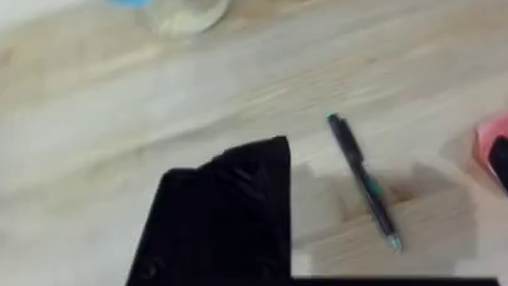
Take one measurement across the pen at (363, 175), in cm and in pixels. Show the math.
Real size ≈ 14.5 cm
Edge pixels: (334, 113), (399, 250)
Apparent size = √((399 − 334)² + (250 − 113)²) = 152 px
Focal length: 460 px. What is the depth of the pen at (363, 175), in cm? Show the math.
Distance = focal length × real size / apparent size = 460 × 14.5 / 152 = 43.9 cm
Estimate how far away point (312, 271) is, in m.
0.43
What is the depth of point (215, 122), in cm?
47.9
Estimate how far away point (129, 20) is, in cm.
51.5
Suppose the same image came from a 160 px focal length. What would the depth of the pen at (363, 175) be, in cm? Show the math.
Distance = focal length × real size / apparent size = 160 × 14.5 / 152 = 15.3 cm
